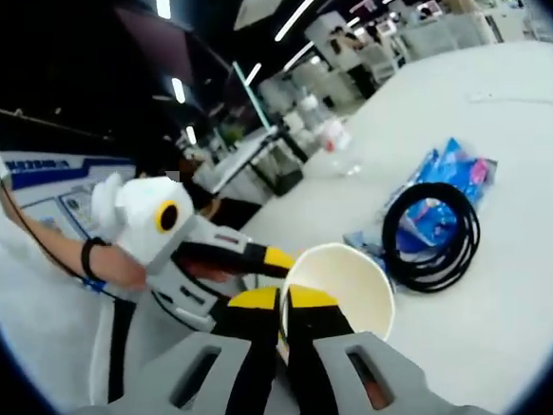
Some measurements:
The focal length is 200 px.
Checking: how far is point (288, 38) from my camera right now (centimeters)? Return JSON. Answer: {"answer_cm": 320.2}
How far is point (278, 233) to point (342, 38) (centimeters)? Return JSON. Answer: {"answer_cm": 317.6}
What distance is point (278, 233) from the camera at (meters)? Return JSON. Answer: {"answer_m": 0.423}
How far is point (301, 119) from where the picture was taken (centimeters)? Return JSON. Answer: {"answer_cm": 180.1}
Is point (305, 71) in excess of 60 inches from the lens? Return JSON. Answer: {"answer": true}
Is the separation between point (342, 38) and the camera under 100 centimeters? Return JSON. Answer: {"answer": false}
